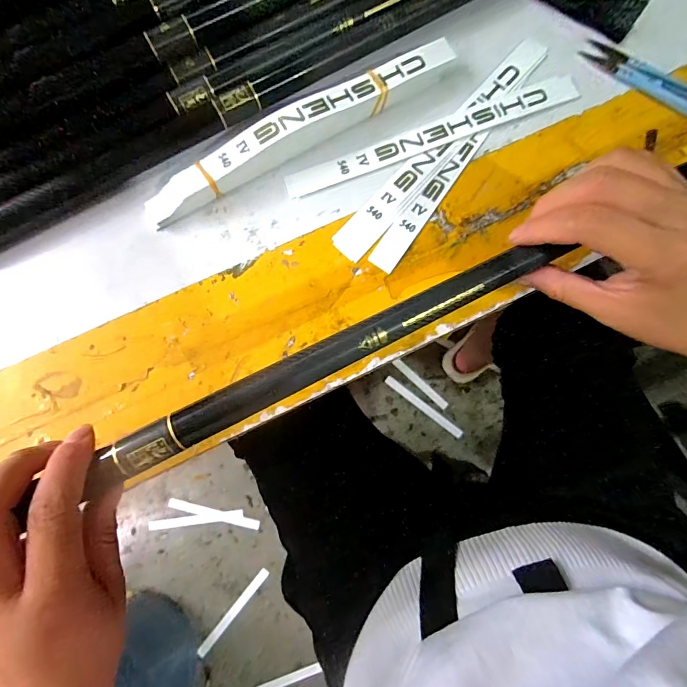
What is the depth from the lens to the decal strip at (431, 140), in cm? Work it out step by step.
Opposite edges: (287, 188), (575, 84)
Real size across the view: about 23.3 cm
Size in the image = sqrt((575 - 287)^2 + (188 - 84)^2) = 306 px
Focal length: about 390 px
Depth = focal length * real size / size in the image = 390 * 23.3 / 306 = 29.7 cm
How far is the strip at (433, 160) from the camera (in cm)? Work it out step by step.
Opposite edges: (544, 46), (342, 254)
Real size across the view: about 22.1 cm
Size in the image = sqrt((544 - 342)^2 + (254 - 46)^2) = 290 px
Depth = focal length * real size / size in the image = 390 * 22.1 / 290 = 29.7 cm
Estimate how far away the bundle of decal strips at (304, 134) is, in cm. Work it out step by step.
Opposite edges: (145, 208), (450, 47)
Real size across the view: about 25.4 cm
Size in the image = sqrt((450 - 145)^2 + (208 - 47)^2) = 345 px
Depth = focal length * real size / size in the image = 390 * 25.4 / 345 = 28.7 cm
